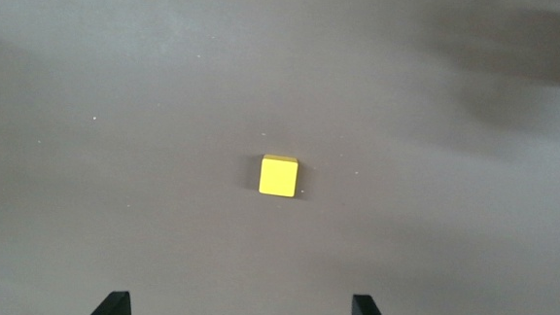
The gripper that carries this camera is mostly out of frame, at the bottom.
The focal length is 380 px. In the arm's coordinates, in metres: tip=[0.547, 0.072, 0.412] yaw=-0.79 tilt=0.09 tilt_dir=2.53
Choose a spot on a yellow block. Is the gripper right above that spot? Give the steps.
Yellow block: at (279, 170)
Going straight down, the gripper lands at: (282, 174)
Error right in the image ≈ -0.004 m
Error up in the image ≈ 0.006 m
Image right, in the arm's axes = (cos(yaw), sin(yaw)) = (cos(-0.79), sin(-0.79)) = (0.704, -0.710)
Image up, in the arm's axes = (-sin(yaw), cos(yaw)) = (0.710, 0.704)
Move = error right * image right + error up * image up = -0.004 * (0.704, -0.710) + 0.006 * (0.710, 0.704) = (0.001, 0.007) m
Goal = tip + move = (0.547, 0.072) + (0.001, 0.007) = (0.548, 0.079) m
Length of the move = sqrt(0.001^2 + 0.007^2) = 0.007 m
Lined up (within 0.02 m)? 0.007 < 0.02, so yes
